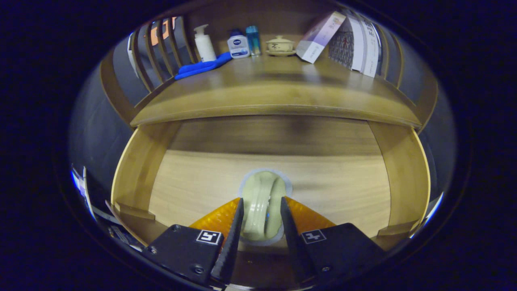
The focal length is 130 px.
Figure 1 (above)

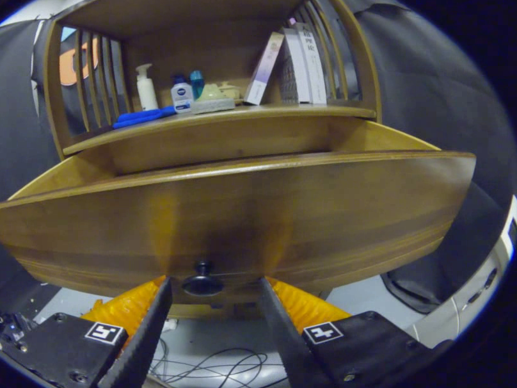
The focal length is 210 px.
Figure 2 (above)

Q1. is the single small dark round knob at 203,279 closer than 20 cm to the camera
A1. Yes.

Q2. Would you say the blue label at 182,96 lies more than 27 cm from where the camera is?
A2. Yes.

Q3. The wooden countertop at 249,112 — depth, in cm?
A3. 26.0

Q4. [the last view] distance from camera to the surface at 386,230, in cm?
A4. 13.6

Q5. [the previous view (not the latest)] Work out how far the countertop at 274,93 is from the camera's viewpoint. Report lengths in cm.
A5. 13.3

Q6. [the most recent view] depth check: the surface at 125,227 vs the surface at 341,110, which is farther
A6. surface at 341,110

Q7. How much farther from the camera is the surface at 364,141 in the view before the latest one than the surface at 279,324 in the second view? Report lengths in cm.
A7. 12.9

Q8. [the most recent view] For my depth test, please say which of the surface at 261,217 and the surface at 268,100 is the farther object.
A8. surface at 268,100

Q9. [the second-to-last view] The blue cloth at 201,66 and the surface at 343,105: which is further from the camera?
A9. blue cloth at 201,66

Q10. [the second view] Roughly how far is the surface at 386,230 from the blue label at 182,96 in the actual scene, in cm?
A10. 57.6

